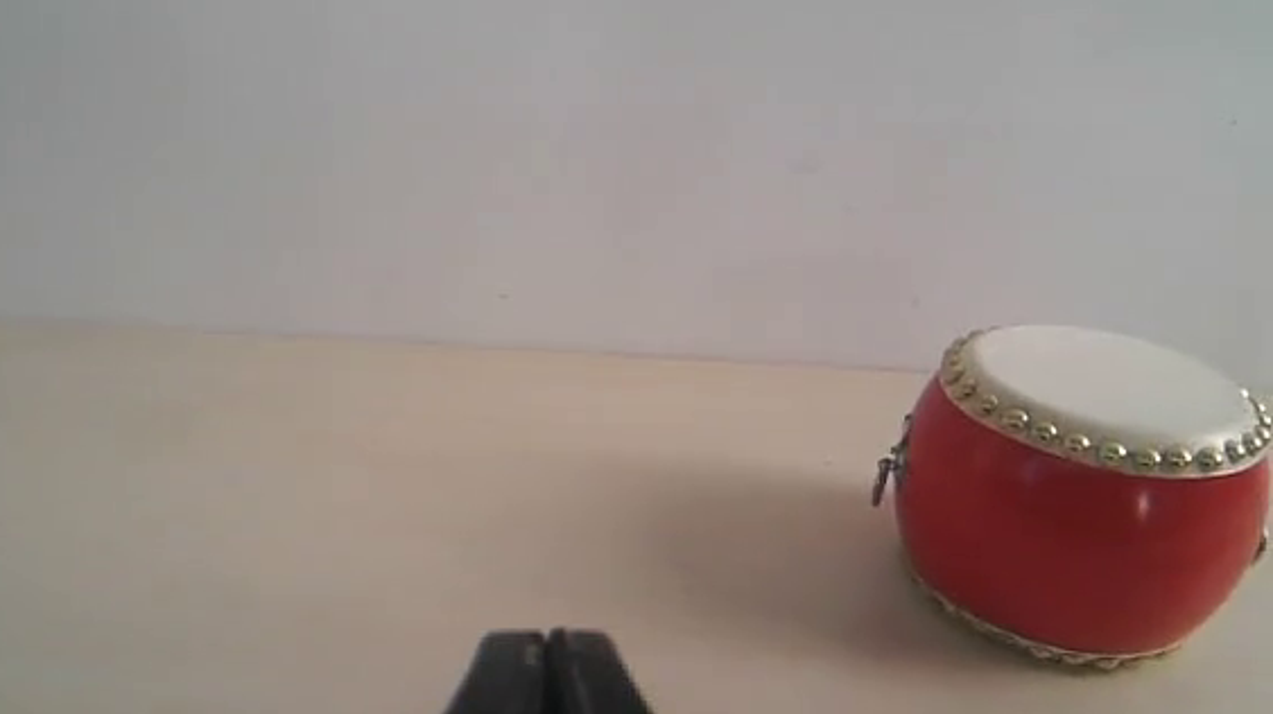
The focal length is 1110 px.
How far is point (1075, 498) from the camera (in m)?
0.413
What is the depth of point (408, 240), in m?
0.679
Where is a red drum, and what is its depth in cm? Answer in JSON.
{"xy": [1084, 491], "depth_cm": 41.1}
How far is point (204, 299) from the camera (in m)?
0.701
